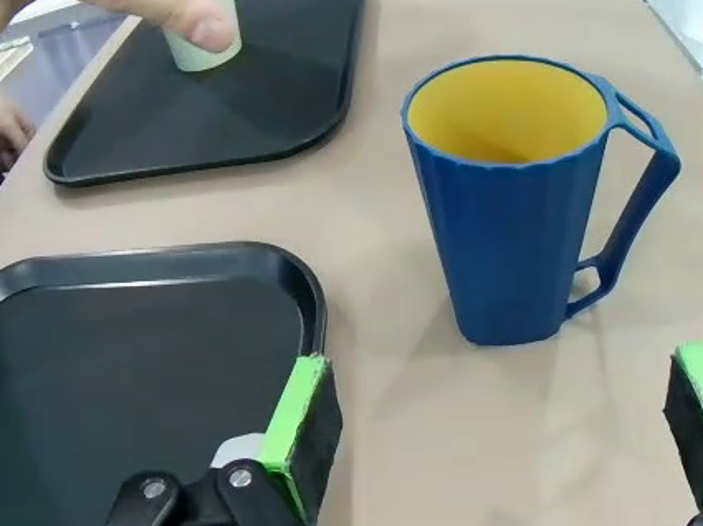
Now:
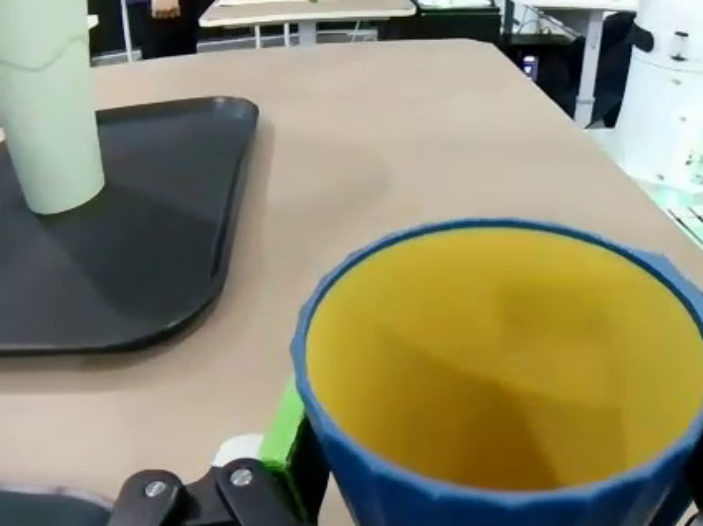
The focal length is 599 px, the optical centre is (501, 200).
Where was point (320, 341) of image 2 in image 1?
[416, 113]
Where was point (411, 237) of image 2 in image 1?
[466, 63]
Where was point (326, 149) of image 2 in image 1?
[424, 11]
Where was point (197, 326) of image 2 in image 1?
[327, 142]
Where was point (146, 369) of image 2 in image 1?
[290, 171]
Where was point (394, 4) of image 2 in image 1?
out of view
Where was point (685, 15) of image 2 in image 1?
out of view
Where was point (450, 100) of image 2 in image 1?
out of view
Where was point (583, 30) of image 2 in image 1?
out of view
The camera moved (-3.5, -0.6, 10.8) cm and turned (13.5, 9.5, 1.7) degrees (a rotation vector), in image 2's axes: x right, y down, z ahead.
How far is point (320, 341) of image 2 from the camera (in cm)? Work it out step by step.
In image 1: (416, 113)
Lens distortion: too large to triangulate
Estimated depth ~ 10.8 cm
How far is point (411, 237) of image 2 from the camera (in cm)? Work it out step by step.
In image 1: (466, 63)
Lens distortion: small
Without the rotation = (466, 63) rotated by (-13.5, -9.5, -1.7) degrees = (364, 208)
Disparity in x = 364 - 411 = -47 px
Pixels from centre = 364 - 501 = -137 px
Depth = (focal length * move right - pixels from centre * move ahead) / disparity = (599 * (-3.5) - (-137) * 10.8) / (-47) = (-2096.5 - (-1479.6)) / (-47) = -616.9 / (-47) = 13.1 cm
